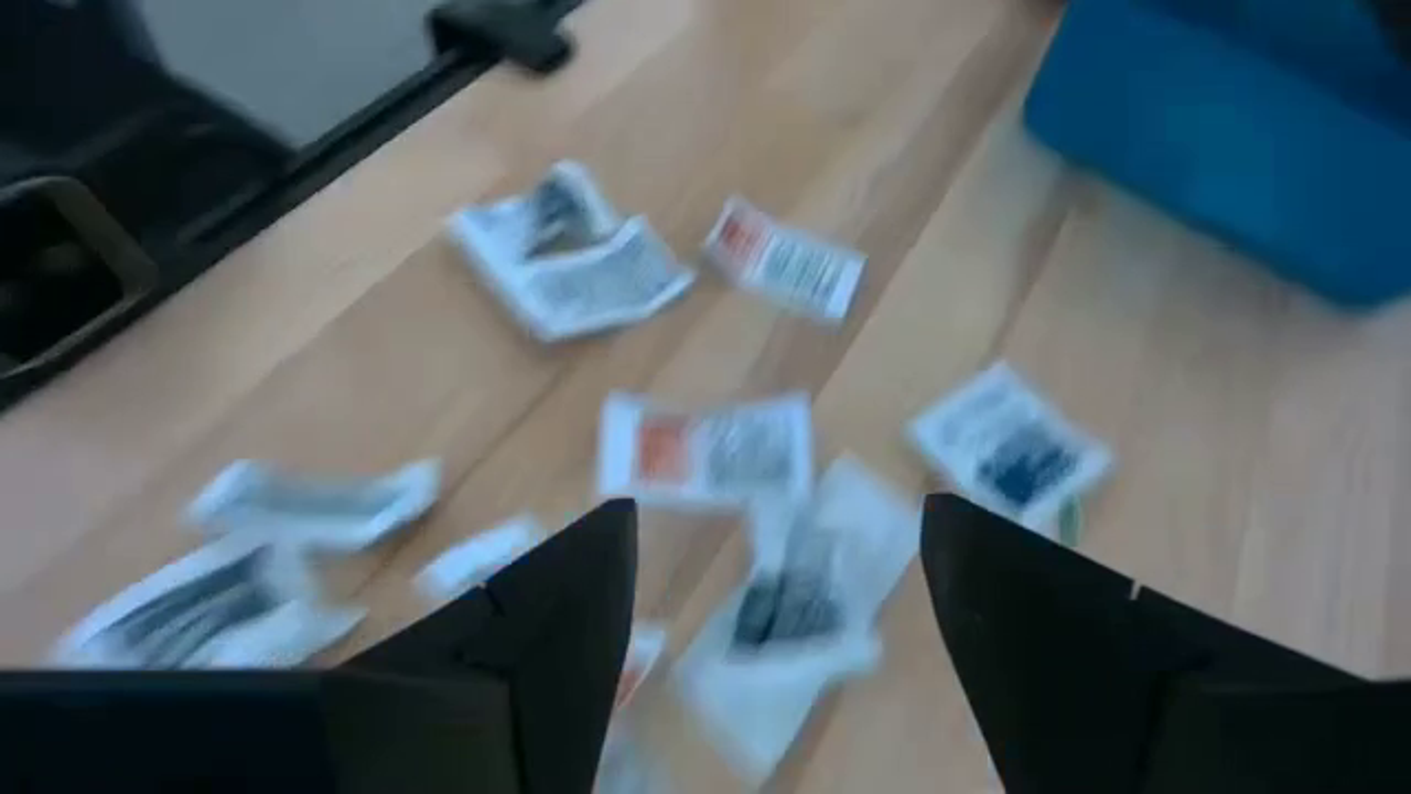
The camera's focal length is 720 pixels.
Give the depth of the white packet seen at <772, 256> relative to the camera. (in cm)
Somewhere near 26.0cm.

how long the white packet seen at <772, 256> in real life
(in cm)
That's around 5.5cm.

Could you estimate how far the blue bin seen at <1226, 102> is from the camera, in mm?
Maybe 261mm.

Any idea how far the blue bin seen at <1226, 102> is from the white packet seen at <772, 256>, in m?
It's about 0.176m.

